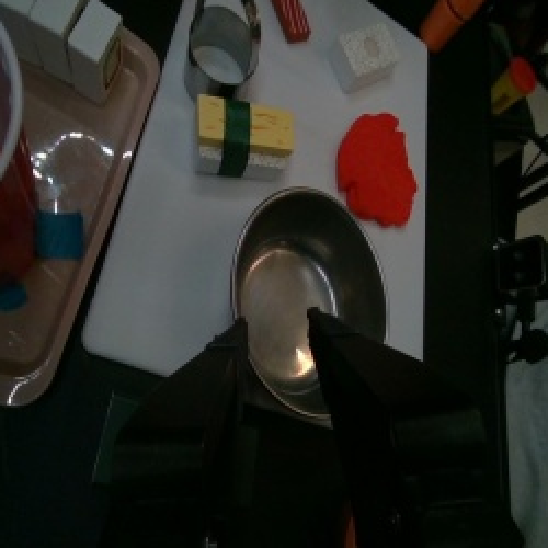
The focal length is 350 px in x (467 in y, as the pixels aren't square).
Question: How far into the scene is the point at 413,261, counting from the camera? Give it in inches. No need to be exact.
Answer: 13 inches.

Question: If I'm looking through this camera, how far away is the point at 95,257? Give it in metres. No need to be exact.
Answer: 0.22 metres.

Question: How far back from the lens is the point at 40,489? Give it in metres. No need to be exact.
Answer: 0.19 metres.

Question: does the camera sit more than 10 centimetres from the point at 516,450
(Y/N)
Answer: Y.

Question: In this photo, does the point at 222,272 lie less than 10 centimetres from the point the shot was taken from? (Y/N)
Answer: N.

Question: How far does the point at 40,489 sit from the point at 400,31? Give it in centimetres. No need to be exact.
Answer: 46 centimetres.

